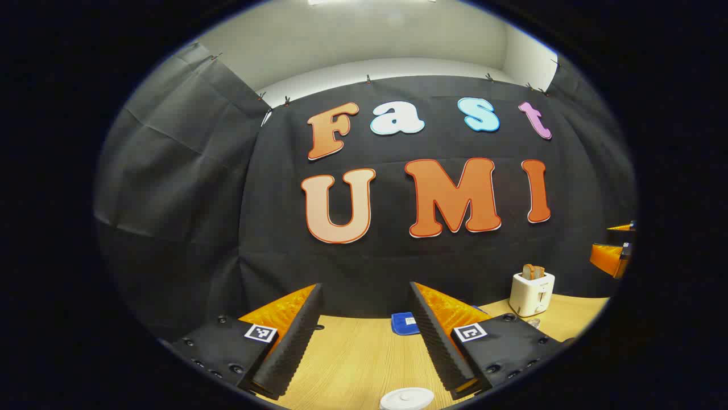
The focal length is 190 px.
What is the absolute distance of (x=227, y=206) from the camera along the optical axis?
0.617 meters

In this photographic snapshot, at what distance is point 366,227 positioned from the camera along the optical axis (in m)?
0.662

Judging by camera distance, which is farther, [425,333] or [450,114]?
[450,114]

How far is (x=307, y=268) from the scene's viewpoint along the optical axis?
0.695 meters

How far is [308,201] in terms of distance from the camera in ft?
2.336

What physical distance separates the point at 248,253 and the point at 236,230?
5.00 inches

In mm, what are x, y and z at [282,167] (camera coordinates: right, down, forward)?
(-377, -213, 764)

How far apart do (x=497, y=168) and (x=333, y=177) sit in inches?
26.18

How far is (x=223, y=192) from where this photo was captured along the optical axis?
59.8 cm

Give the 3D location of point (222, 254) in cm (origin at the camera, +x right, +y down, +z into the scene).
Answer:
(-58.0, 21.6, 55.7)

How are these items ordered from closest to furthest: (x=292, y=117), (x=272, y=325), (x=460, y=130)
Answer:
1. (x=272, y=325)
2. (x=460, y=130)
3. (x=292, y=117)

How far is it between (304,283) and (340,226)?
1.094 ft

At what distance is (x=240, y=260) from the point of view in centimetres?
65.1

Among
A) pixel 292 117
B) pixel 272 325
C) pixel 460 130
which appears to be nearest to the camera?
pixel 272 325

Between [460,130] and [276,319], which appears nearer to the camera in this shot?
[276,319]

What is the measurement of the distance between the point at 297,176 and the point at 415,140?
534mm

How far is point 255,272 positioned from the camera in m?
0.665

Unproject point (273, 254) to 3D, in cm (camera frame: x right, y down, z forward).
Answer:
(-39.4, 22.8, 69.5)

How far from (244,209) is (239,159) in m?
0.279

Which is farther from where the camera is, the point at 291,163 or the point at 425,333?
the point at 291,163

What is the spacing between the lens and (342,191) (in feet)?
2.322

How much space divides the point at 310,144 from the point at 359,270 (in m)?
0.668

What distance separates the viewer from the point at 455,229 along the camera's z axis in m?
0.562
